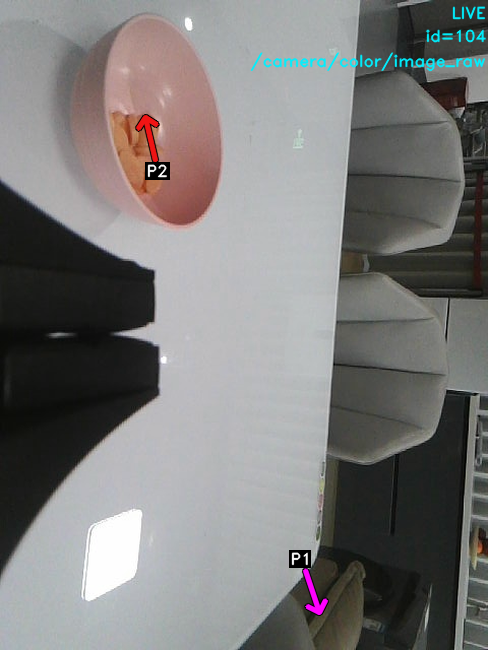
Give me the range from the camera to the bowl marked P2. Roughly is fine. 379 mm
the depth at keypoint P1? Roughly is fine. 1352 mm
